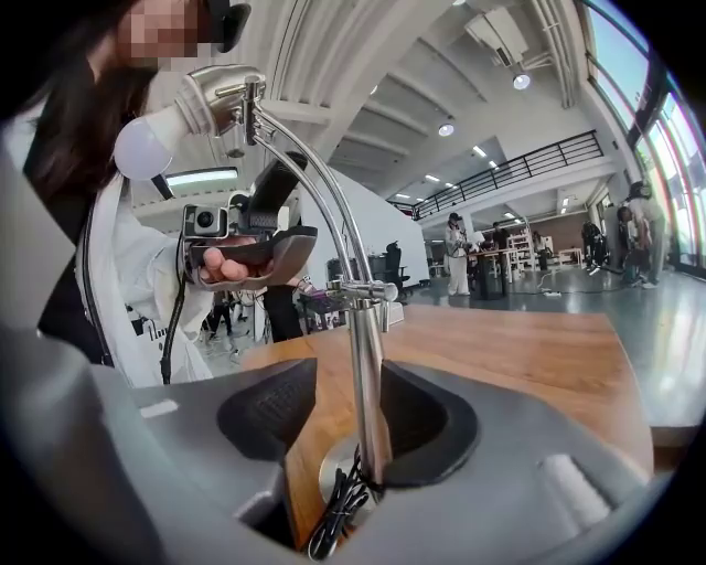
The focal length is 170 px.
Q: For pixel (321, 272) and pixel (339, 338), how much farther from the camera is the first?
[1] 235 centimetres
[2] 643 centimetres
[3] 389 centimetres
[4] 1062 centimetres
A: 1
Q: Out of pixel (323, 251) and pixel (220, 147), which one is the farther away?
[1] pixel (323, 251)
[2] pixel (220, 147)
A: 1
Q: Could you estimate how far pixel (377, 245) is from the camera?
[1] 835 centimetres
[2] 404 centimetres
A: 2
